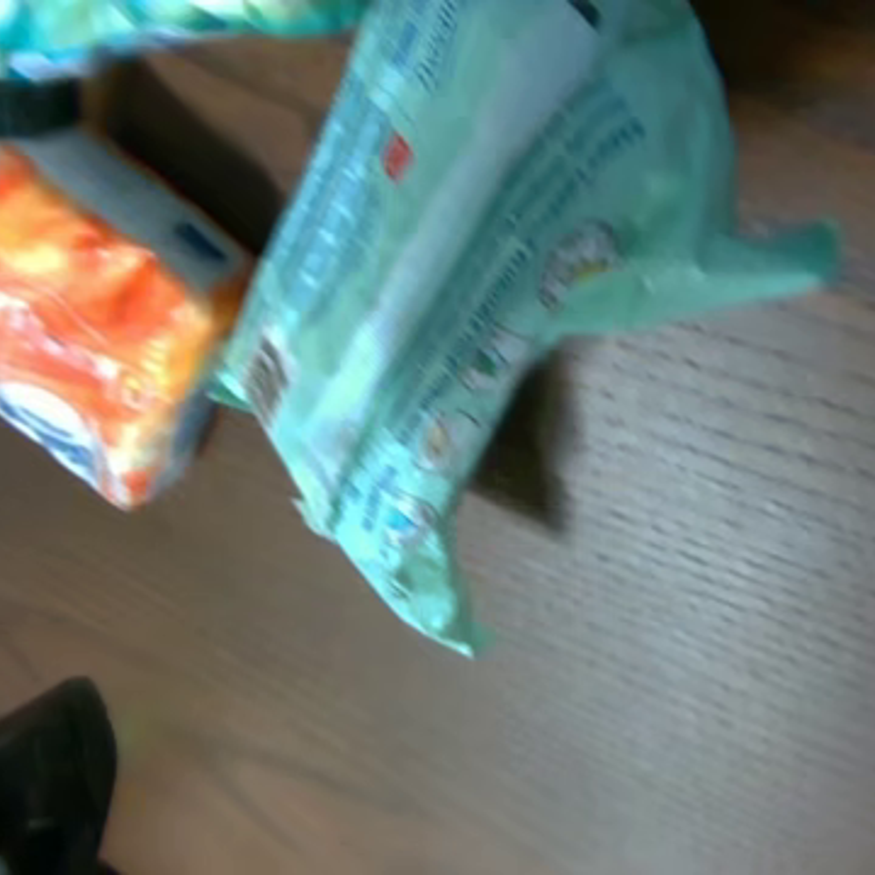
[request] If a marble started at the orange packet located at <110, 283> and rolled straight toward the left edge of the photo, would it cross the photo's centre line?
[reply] no
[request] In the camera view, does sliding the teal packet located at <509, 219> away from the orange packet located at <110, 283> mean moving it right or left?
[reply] right
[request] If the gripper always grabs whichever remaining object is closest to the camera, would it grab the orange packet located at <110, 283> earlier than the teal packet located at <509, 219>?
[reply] no
